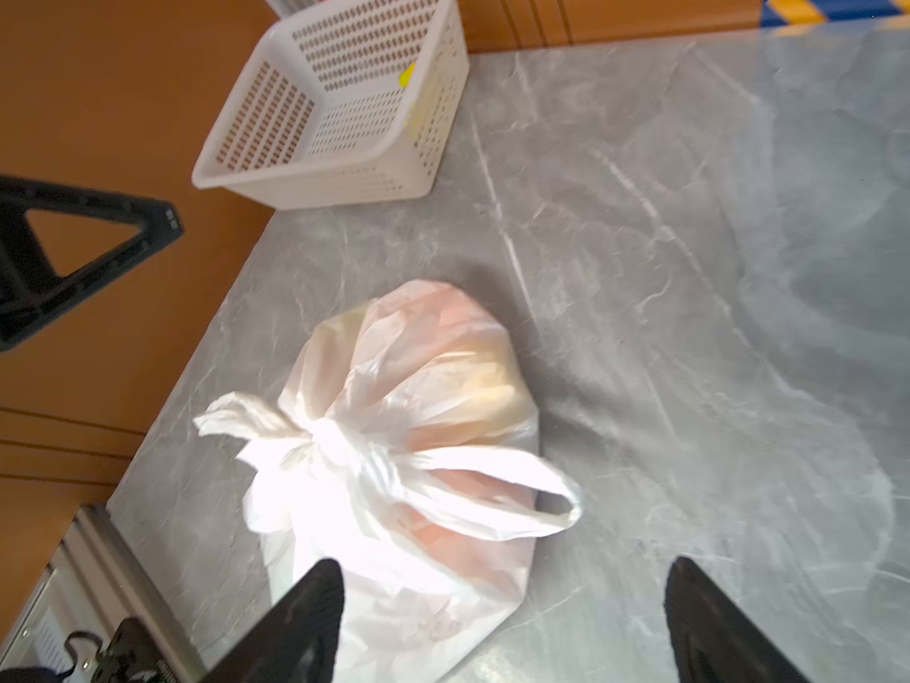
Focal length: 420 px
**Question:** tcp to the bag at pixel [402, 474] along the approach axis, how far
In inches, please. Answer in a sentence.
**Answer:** The bag at pixel [402, 474] lies ahead of the gripper tips, along the gripper axis, by 4.7 inches.

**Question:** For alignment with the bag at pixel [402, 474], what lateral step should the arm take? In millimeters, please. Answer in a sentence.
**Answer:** Compared with the fingertips, the bag at pixel [402, 474] sits off to the side by 55 millimeters left.

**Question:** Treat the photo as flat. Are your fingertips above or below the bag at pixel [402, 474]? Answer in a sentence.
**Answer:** The fingertips appear below the bag at pixel [402, 474] in the photo.

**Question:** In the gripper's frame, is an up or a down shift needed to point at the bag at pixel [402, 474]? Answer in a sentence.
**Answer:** In gripper coordinates, the vertical direction toward the bag at pixel [402, 474] is down.

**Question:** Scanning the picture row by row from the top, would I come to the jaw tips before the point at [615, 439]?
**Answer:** No.

